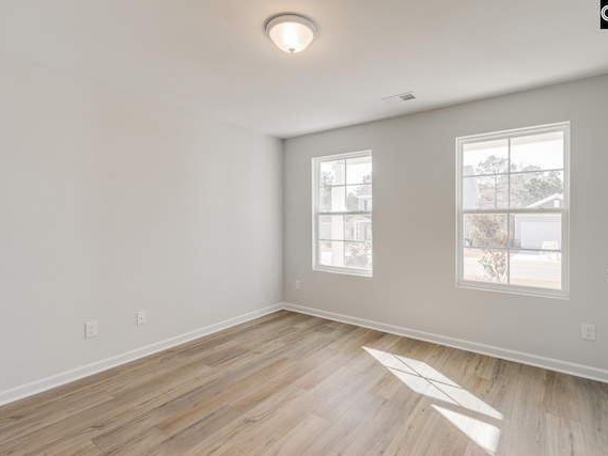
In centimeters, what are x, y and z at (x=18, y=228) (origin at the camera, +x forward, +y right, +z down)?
(247, -211, 0)

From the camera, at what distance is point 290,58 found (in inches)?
95.1

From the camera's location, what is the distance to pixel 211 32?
2.09 meters

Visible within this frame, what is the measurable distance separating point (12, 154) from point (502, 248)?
420 centimetres

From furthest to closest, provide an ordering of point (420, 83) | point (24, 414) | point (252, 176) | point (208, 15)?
point (252, 176) > point (420, 83) > point (24, 414) > point (208, 15)

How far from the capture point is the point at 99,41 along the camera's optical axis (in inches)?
86.9

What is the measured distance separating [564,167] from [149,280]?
13.2 ft

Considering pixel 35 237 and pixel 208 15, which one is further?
pixel 35 237

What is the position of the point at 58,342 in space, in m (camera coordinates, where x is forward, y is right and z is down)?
(2.66, -1.97, 0.92)

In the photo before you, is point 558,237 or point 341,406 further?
point 558,237

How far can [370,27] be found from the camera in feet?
6.61

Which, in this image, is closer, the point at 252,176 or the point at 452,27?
the point at 452,27

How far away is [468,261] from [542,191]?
0.92 metres

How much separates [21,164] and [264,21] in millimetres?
2085

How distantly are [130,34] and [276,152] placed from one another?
2691 mm

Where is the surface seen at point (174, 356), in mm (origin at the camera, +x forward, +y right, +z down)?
(3226, -1268, 1263)

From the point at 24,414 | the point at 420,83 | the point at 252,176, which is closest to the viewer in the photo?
the point at 24,414

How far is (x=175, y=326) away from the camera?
3.51m

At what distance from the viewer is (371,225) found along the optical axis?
4.01 metres

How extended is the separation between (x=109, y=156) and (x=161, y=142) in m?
0.54

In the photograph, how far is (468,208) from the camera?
3.31 metres

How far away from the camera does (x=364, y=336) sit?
367 cm

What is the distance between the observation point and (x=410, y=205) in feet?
11.9
